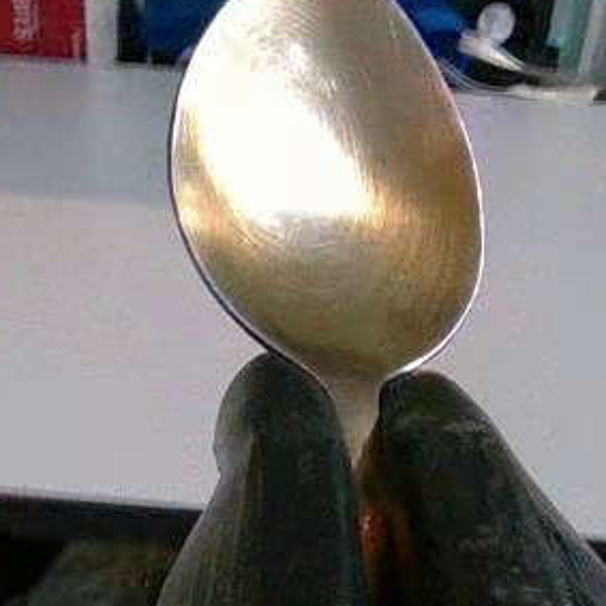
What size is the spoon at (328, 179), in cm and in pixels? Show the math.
Physical size ≈ 5.3 cm
Edge pixels: (208, 26), (450, 334)
Apparent size = √((450 - 208)² + (334 - 26)²) = 392 px
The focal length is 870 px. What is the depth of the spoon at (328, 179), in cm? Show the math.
Distance from the camera = focal length · physical size / apparent size = 870 · 5.3 / 392 = 11.8 cm
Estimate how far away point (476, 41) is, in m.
1.04
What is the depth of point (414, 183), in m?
0.13
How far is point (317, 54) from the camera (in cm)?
12.3
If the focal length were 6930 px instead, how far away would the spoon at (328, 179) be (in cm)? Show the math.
Distance from the camera = focal length · physical size / apparent size = 6930 · 5.3 / 392 = 93.7 cm
